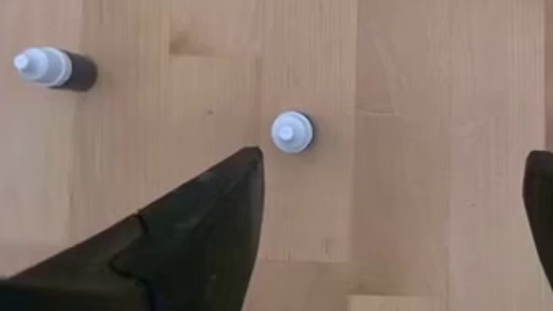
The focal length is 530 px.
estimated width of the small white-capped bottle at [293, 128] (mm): 17
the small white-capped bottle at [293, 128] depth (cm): 22
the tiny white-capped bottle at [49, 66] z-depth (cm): 23
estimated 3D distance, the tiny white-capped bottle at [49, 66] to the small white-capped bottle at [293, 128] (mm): 111
